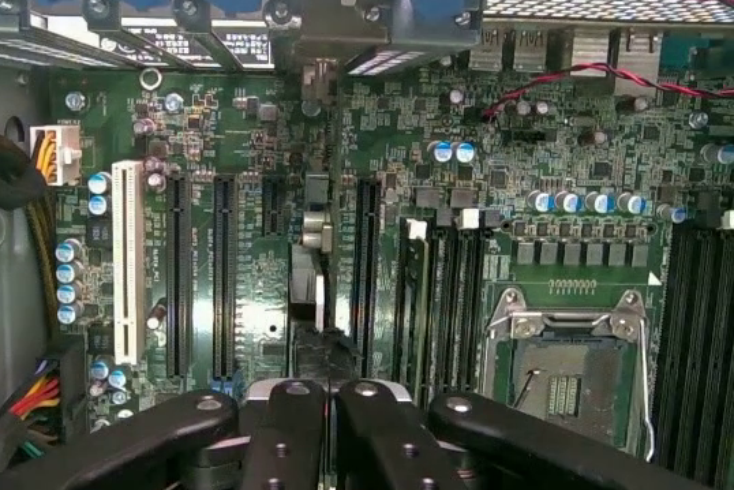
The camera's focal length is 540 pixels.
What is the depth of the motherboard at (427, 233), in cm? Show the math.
Real span ≈ 27.4 cm
Endpoints: (57, 214), (671, 246)
Span in the image = √((671 − 57)² + (246 − 214)²) = 615 px
Distance from the camera = focal length × real span ÷ span in the image = 540 × 27.4 ÷ 615 = 24.1 cm
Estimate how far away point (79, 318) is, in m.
0.24
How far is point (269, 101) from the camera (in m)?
0.23
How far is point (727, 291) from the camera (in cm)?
24.2
